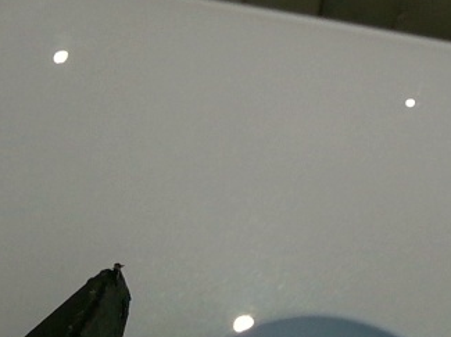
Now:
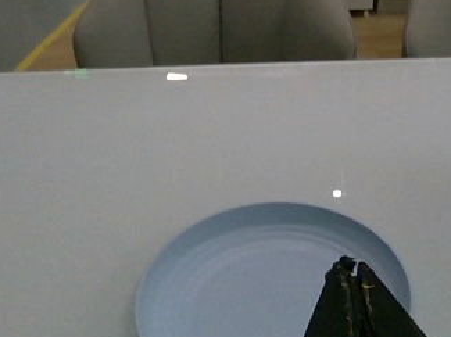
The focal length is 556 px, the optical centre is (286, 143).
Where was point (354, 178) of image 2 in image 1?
out of view
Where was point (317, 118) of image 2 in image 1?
[429, 140]
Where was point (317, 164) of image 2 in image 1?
[417, 226]
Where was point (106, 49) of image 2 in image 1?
out of view
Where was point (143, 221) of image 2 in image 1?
[173, 273]
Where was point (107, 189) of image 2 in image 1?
[140, 200]
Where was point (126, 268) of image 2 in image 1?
out of view
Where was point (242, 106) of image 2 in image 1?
[336, 94]
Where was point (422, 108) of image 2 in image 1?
out of view
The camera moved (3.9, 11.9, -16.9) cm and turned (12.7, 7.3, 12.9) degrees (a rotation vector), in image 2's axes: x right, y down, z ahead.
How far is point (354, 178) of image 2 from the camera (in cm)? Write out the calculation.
In image 1: out of view, so can't triangulate
Estimated depth ≈ 56.6 cm
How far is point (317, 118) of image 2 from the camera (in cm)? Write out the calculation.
In image 1: (429, 140)
Lens distortion: small
With the camera's turn undone = (429, 140) rotated by (-12.7, -7.3, -12.9) degrees = (367, 239)
Disparity in y = 239 - 118 = 121 px
Pixels from centre = 239 - 143 = 96 px
Depth = (focal length · move down - pixels from centre · move ahead) / disparity = (556 · 11.9 - 96 · (-16.9)) / 121 = (6616.4 - (-1622.4)) / 121 = 8238.8 / 121 = 68.1 cm
